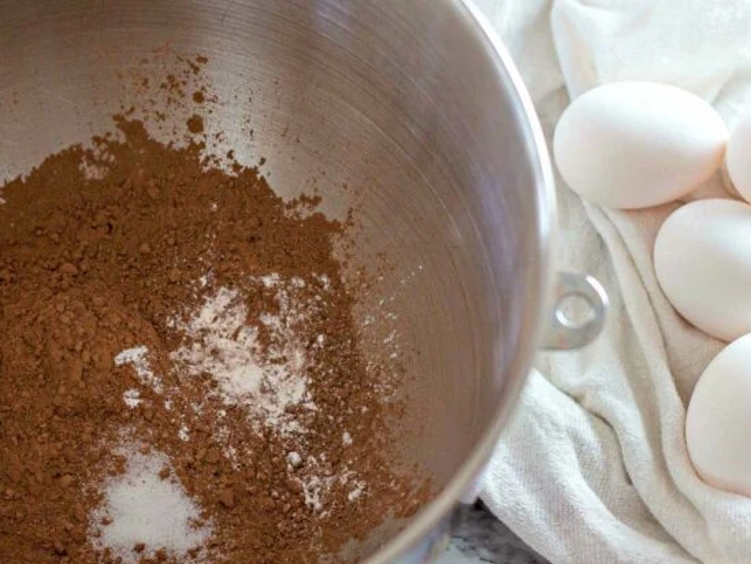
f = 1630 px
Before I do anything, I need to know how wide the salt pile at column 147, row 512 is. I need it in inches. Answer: 1.4
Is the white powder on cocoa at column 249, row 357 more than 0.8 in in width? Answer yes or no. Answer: yes
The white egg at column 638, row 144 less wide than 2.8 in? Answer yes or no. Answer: yes
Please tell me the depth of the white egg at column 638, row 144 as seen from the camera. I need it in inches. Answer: 21.7
